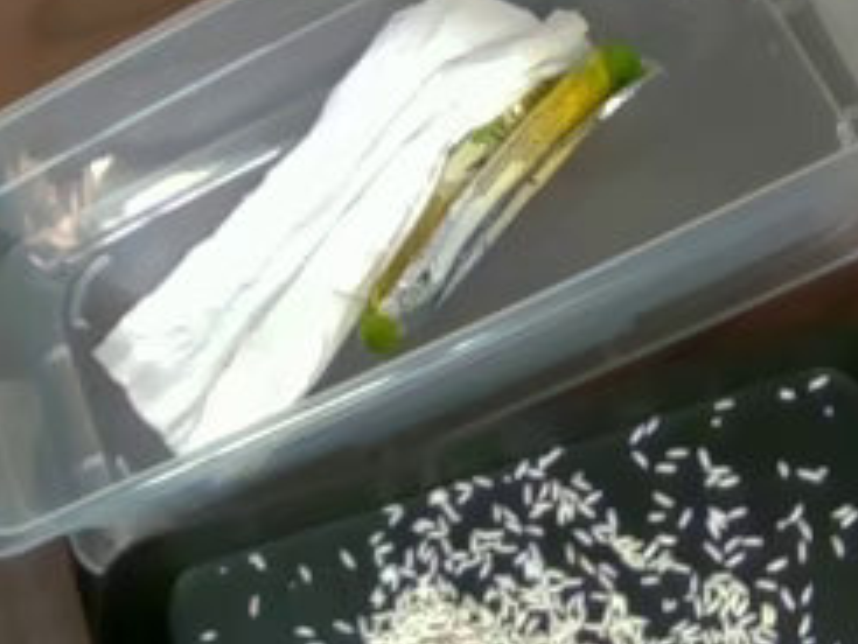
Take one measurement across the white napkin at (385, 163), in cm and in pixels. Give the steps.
Physical span ≈ 19.5 cm
Edges: (152, 426), (520, 12)
Span in pixels = √((520 − 152)² + (426 − 12)²) = 554 px
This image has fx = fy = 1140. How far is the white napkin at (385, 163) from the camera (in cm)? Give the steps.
Depth = focal length × physical span / span in pixels = 1140 × 19.5 / 554 = 40.1 cm
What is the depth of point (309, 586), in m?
0.395
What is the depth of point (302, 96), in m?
0.416
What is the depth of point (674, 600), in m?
0.361
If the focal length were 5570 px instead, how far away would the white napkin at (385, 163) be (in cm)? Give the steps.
Depth = focal length × physical span / span in pixels = 5570 × 19.5 / 554 = 196.1 cm
